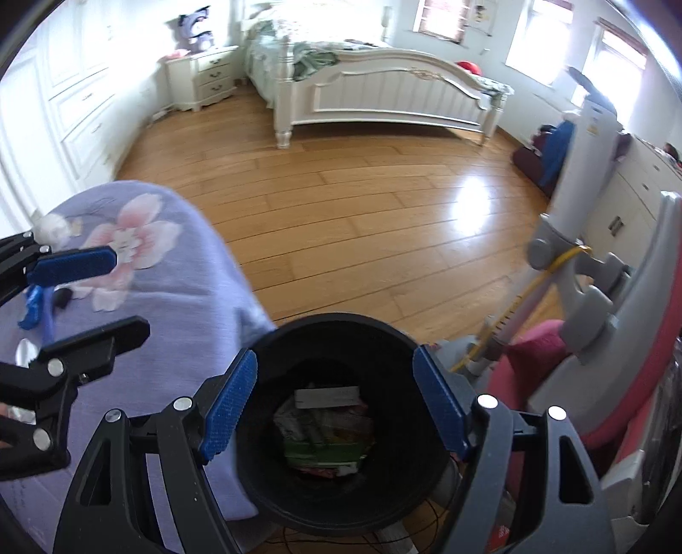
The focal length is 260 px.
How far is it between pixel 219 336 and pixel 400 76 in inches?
69.50

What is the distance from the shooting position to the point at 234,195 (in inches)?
43.58

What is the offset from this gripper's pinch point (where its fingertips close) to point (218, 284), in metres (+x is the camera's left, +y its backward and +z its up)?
(0.101, -0.082, 0.036)

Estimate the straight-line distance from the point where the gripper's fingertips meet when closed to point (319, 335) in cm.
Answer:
20.9

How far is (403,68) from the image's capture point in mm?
1168

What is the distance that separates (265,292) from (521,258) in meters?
1.246

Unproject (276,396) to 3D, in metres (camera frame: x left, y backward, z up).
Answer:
(0.107, -0.445, -0.206)

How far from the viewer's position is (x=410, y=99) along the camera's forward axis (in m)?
1.393

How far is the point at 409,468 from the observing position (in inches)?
11.13

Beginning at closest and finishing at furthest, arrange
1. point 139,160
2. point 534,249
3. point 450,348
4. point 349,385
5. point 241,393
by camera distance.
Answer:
1. point 241,393
2. point 534,249
3. point 349,385
4. point 450,348
5. point 139,160

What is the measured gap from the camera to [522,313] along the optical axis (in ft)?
1.359

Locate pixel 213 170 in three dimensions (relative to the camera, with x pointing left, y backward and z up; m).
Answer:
(0.659, -1.225, 0.621)

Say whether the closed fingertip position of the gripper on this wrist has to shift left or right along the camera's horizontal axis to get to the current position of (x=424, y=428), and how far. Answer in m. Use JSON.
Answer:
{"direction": "right", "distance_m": 0.123}

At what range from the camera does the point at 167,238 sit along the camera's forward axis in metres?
0.232

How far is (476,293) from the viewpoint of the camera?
0.945 meters

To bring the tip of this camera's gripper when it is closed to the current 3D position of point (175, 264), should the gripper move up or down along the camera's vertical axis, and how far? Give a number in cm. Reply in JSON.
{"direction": "up", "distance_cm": 5.6}

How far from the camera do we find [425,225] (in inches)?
44.42

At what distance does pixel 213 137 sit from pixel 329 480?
1.930m

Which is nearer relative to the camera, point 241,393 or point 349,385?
point 241,393

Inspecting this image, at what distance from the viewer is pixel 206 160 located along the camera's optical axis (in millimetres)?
1291

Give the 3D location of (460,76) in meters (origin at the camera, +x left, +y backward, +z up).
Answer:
(-0.910, -1.274, 1.497)

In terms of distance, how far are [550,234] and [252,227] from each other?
3.204 feet

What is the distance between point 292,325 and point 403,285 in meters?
0.681

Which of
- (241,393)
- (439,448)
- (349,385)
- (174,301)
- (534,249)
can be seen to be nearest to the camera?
(241,393)

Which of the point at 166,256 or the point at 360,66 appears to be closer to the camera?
the point at 166,256

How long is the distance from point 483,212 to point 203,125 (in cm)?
208.1
